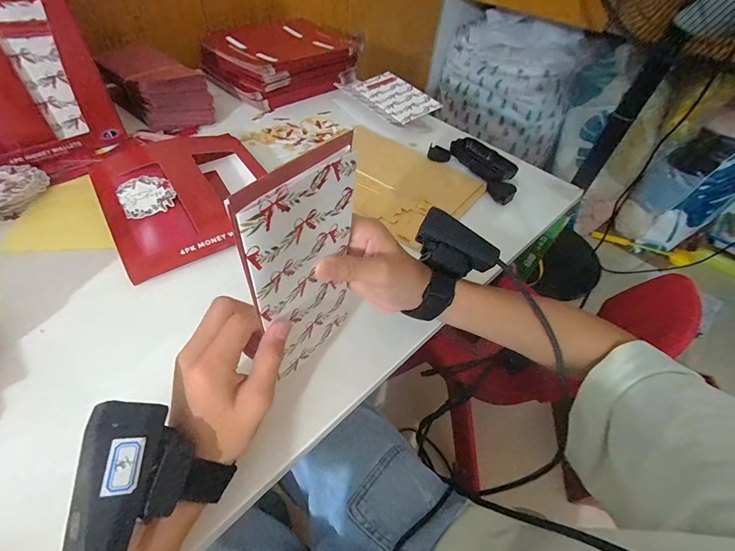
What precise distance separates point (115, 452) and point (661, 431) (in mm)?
324

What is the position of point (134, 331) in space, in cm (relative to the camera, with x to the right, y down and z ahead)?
(-22.0, 5.3, 31.7)

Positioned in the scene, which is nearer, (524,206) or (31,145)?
(31,145)

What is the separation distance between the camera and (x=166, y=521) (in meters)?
0.183

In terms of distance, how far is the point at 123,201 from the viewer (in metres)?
0.391

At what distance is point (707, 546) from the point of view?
0.173 metres

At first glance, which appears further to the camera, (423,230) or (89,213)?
(89,213)

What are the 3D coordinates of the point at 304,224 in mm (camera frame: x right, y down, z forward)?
(-38, -30, 201)

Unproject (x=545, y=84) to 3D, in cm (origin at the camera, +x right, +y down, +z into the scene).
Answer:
(59.6, -63.8, 112.3)

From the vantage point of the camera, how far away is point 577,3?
88.7 centimetres

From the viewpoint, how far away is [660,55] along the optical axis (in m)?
0.778

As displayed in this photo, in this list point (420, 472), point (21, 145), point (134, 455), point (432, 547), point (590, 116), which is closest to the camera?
point (134, 455)

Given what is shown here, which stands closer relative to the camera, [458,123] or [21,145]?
[21,145]

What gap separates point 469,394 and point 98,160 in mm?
704

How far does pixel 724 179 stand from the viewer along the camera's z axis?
1086mm

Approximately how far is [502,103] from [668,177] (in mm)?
594

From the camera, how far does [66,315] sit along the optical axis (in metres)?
0.311

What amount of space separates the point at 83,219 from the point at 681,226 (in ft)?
5.557

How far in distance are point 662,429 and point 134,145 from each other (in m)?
0.677

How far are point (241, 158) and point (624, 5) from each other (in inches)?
32.99

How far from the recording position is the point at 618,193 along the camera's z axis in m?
1.223

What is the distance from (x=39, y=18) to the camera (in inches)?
14.57

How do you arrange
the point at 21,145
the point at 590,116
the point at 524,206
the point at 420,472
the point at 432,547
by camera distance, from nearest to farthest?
the point at 432,547
the point at 420,472
the point at 21,145
the point at 524,206
the point at 590,116
